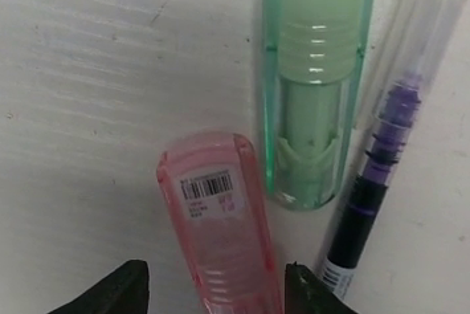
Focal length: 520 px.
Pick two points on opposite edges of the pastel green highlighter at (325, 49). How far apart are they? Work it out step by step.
Physical span ≈ 2.5 cm
Edges: (263, 47), (364, 51)
Span in pixels = √((364 − 263)² + (51 − 47)²) = 101 px
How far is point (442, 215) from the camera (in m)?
0.157
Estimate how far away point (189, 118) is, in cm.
14.2
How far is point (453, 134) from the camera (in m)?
0.146
